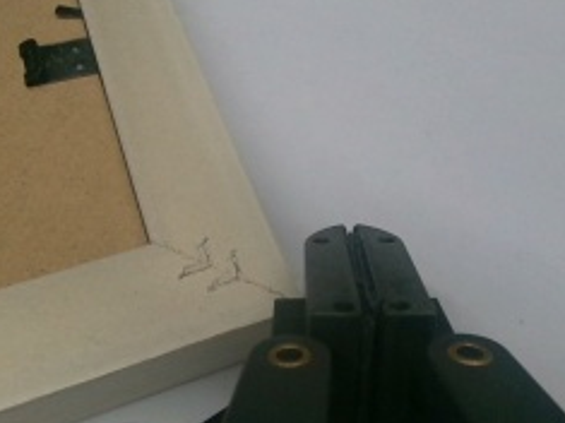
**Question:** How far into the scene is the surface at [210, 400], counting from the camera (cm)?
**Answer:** 9.3 centimetres

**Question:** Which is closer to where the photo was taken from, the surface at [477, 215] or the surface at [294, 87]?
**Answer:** the surface at [477, 215]

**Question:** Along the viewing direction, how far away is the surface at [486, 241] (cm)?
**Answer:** 13.3 centimetres

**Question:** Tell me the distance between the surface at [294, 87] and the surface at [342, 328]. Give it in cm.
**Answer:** 10.5 centimetres

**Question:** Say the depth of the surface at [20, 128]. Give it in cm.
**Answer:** 13.4 centimetres

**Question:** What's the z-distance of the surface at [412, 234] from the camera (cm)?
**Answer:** 13.3 centimetres

